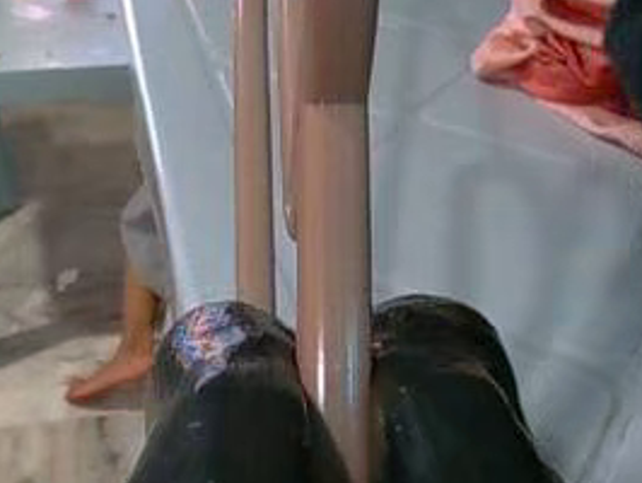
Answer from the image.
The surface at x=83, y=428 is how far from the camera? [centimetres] Approximately 129.1 centimetres.
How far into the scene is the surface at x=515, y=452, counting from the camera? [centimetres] It's about 7.0 centimetres away.
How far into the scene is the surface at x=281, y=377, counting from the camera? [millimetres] Maybe 78 millimetres.
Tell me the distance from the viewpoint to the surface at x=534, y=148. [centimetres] Estimated at 34.0 centimetres.
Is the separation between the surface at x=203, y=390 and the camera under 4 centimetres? No.
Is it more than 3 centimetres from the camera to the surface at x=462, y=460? Yes.
